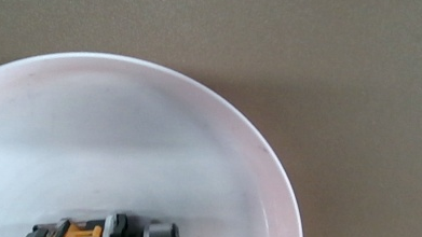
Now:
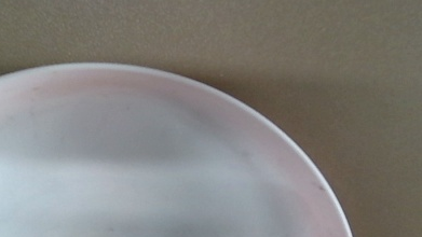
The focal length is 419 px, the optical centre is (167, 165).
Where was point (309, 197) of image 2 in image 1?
[258, 160]
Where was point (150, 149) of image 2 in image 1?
[127, 123]
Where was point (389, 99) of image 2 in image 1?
[323, 78]
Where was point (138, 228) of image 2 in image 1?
[119, 190]
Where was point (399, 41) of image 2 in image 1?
[329, 30]
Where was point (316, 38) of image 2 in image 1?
[260, 29]
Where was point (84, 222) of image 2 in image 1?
[74, 186]
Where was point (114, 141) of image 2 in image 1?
[97, 117]
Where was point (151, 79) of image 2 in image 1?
[124, 65]
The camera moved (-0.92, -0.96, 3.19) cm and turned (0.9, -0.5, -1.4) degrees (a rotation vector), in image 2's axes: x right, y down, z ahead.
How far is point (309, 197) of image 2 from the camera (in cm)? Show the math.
Match in image 1: (258, 160)
Lens distortion: small
Without the rotation = (258, 160) rotated by (-0.9, 0.5, 1.4) degrees = (262, 169)
Disparity in x = 262 - 309 = -47 px
Pixels from centre = 262 - 167 = 95 px
Depth = (focal length · move right - pixels from centre · move ahead) / disparity = (419 · (-0.92) - 95 · 3.19) / (-47) = (-385.48 - 303.05) / (-47) = -688.53 / (-47) = 14.6 cm
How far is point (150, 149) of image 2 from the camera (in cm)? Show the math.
Match in image 1: (127, 123)
Lens distortion: small
Without the rotation = (127, 123) rotated by (-0.9, 0.5, 1.4) degrees = (132, 129)
Disparity in y = 129 - 149 = -20 px
Pixels from centre = 129 - 165 = -36 px
Depth = (focal length · move down - pixels from centre · move ahead) / disparity = (419 · (-0.96) - (-36) · 3.19) / (-20) = (-402.24 - (-114.84)) / (-20) = -287.4 / (-20) = 14.4 cm
